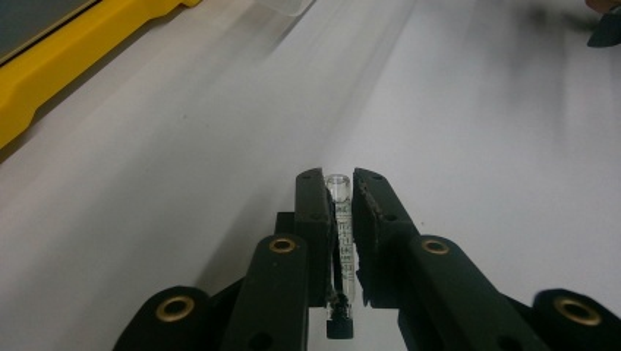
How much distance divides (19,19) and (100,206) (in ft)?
0.264

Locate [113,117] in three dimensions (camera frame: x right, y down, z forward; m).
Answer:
(-0.094, -0.028, 0.151)

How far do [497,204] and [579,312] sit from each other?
0.391 ft

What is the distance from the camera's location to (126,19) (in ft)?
0.522

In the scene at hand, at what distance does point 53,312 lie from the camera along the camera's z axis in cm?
11.0

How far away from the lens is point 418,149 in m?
0.173

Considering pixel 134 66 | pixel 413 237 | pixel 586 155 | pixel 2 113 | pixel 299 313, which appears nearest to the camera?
pixel 299 313

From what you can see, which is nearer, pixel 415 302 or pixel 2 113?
pixel 415 302

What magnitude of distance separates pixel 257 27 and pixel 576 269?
0.720ft

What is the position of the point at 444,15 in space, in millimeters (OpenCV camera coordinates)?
(103, -123, 243)

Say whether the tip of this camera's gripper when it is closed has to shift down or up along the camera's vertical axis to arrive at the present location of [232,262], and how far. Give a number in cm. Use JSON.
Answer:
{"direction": "down", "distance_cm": 2.8}

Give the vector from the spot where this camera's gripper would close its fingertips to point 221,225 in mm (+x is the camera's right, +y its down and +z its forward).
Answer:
(-47, 14, 21)

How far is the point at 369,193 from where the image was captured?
89 millimetres

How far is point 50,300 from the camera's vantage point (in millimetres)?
111

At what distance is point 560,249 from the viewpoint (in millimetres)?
157

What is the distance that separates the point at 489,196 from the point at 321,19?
0.503ft

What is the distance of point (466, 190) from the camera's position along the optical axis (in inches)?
6.49

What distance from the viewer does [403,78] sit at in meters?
0.199

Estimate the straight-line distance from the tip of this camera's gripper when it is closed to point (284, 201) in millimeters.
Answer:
38

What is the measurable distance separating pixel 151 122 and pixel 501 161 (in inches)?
7.38

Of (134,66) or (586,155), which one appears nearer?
(134,66)

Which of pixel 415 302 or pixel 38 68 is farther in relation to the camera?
pixel 38 68

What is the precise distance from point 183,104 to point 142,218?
63 mm

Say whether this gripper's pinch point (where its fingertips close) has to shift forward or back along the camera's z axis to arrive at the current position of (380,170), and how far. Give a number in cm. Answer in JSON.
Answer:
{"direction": "forward", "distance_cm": 4.8}

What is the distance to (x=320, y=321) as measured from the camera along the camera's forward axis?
10.3 cm

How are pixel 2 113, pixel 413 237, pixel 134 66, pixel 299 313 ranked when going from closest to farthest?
pixel 299 313
pixel 413 237
pixel 2 113
pixel 134 66

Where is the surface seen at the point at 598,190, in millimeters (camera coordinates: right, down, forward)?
(164, 9, 180)
